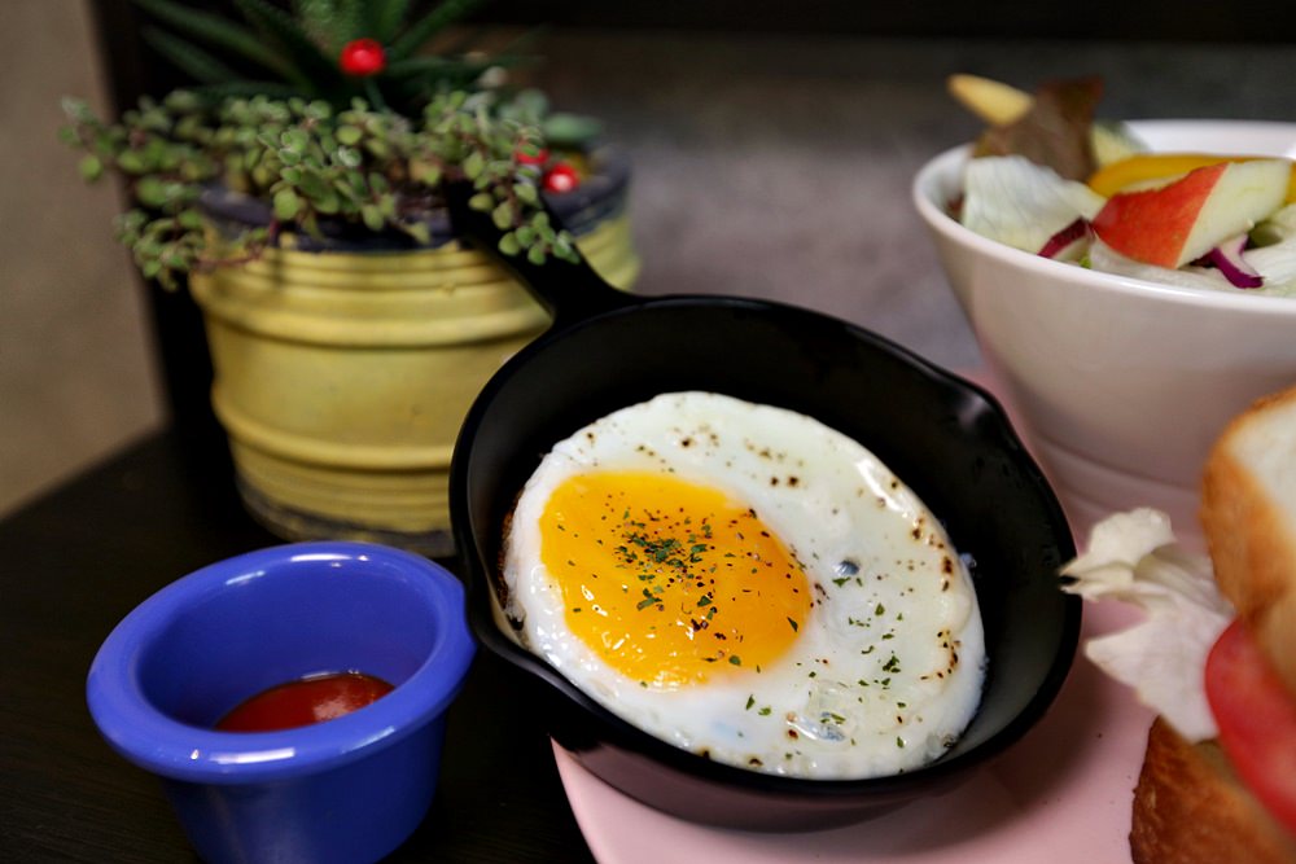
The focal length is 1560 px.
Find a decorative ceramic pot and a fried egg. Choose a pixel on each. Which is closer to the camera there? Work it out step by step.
Decorative ceramic pot: pixel (373, 362), depth ≈ 43.0 cm
Fried egg: pixel (747, 591), depth ≈ 36.5 cm
Comparison: 36.5 < 43.0
Answer: fried egg
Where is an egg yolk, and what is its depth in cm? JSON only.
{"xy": [670, 578], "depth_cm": 36.7}
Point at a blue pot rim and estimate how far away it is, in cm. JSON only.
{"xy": [288, 744], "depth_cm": 31.5}
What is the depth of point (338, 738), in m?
0.318
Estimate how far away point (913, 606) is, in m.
0.378
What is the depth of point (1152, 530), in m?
0.330
